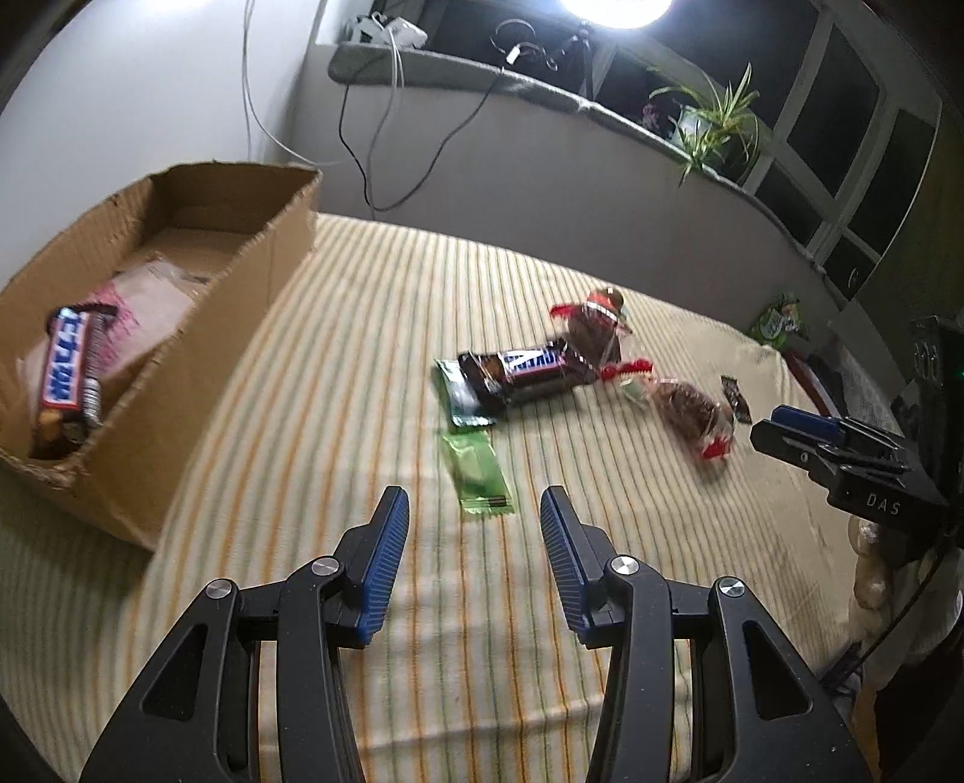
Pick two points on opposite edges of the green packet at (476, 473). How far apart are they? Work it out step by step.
Physical size ≈ 2.3 cm
Edges: (453, 481), (499, 466)
Apparent size = √((499 - 453)² + (481 - 466)²) = 48 px
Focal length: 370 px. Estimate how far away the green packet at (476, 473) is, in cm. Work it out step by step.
Distance = focal length × physical size / apparent size = 370 × 2.3 / 48 = 17.7 cm
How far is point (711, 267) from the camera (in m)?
0.69
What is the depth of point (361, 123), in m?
0.47
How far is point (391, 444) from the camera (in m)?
0.17
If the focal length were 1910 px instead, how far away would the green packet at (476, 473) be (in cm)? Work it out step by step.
Distance = focal length × physical size / apparent size = 1910 × 2.3 / 48 = 91.5 cm
